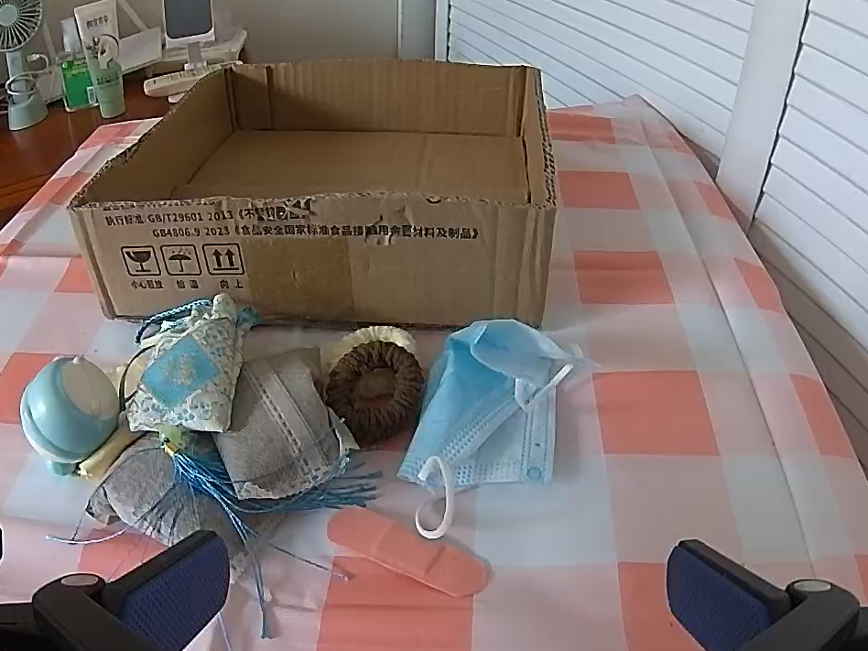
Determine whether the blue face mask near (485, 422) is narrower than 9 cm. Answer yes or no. Yes
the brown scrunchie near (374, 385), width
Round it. Approximately 4 cm
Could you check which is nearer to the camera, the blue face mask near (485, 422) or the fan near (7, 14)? The blue face mask
